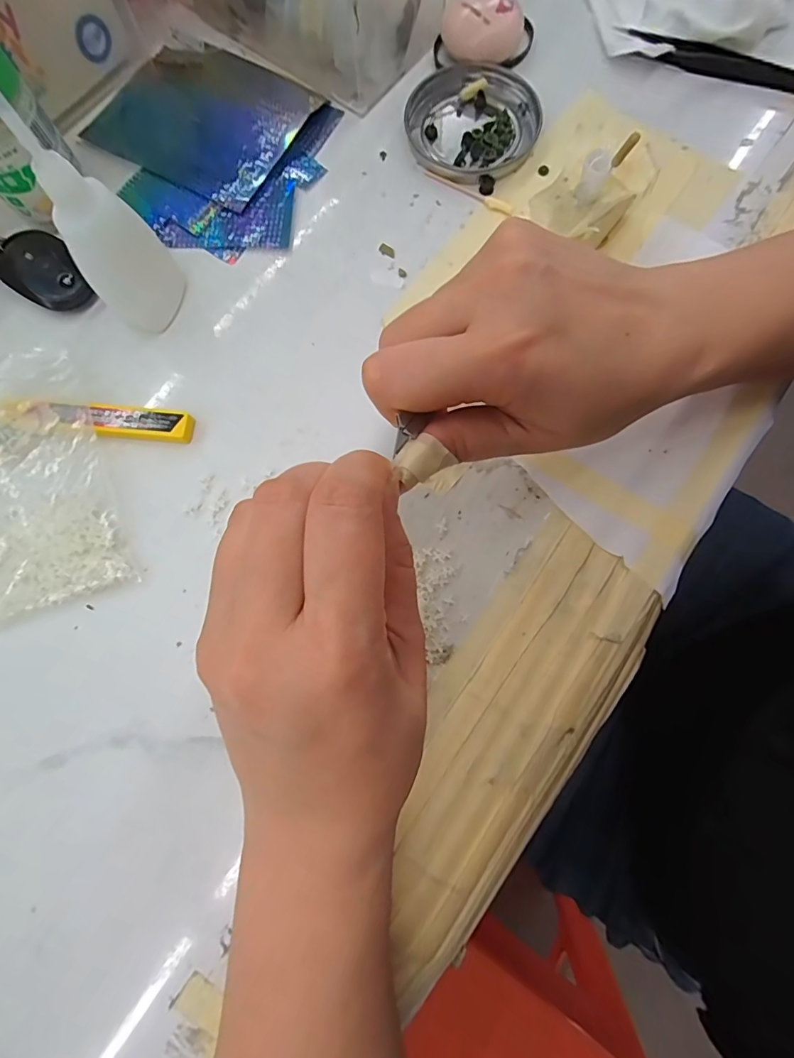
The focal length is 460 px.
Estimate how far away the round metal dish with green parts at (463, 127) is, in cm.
27.6
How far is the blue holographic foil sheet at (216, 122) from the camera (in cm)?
28.5
